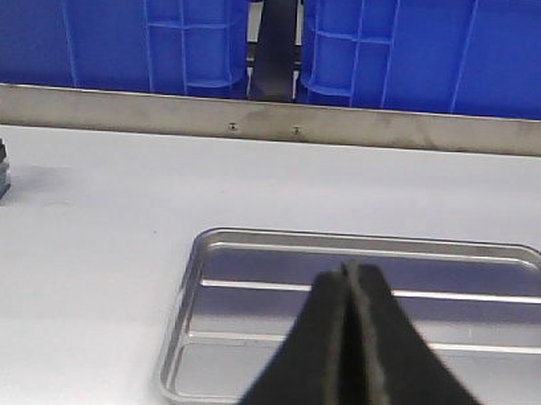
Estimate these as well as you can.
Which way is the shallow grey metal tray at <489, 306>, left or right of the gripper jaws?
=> Right.
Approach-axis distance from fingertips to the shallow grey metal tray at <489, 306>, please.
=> ~0.248 meters.
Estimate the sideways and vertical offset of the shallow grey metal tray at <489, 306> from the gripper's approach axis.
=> Right 0.090 meters and down 0.169 meters.
